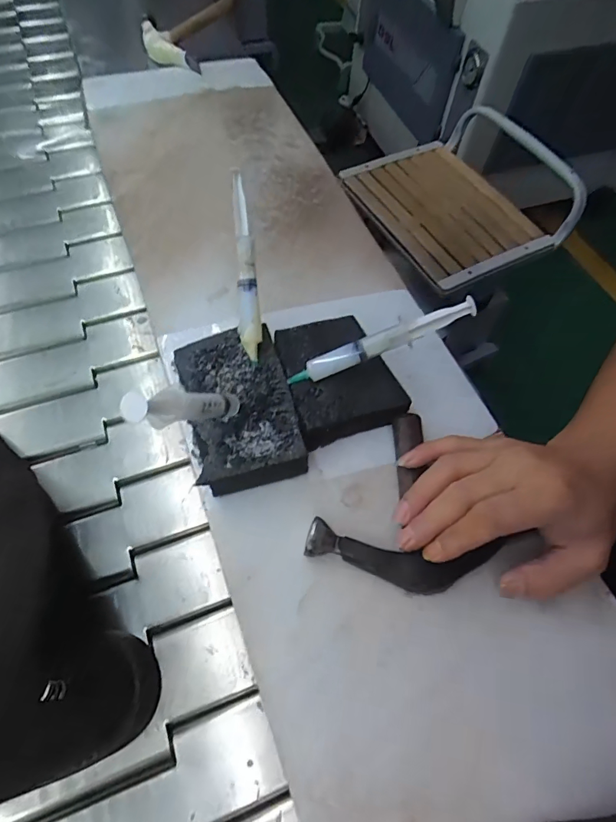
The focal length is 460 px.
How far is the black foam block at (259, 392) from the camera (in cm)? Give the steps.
Opposite edges: (217, 333), (257, 486)
True size ≈ 12.5 cm
Apparent size = √((257 − 217)² + (486 − 333)²) = 158 px
Distance = focal length × true size ÷ apparent size = 460 × 12.5 ÷ 158 = 36.4 cm
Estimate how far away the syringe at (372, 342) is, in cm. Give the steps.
Opposite edges: (286, 381), (476, 303)
True size ≈ 15.6 cm
Apparent size = √((476 − 286)² + (381 − 303)²) = 205 px
Distance = focal length × true size ÷ apparent size = 460 × 15.6 ÷ 205 = 35.0 cm
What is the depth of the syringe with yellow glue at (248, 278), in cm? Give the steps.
Opposite edges: (240, 173), (249, 359)
True size ≈ 14.6 cm
Apparent size = √((249 − 240)² + (359 − 173)²) = 186 px
Distance = focal length × true size ÷ apparent size = 460 × 14.6 ÷ 186 = 36.1 cm
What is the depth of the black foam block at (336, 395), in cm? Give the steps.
Opposite edges: (320, 320), (358, 433)
True size ≈ 9.9 cm
Apparent size = √((358 − 320)² + (433 − 320)²) = 119 px
Distance = focal length × true size ÷ apparent size = 460 × 9.9 ÷ 119 = 38.3 cm
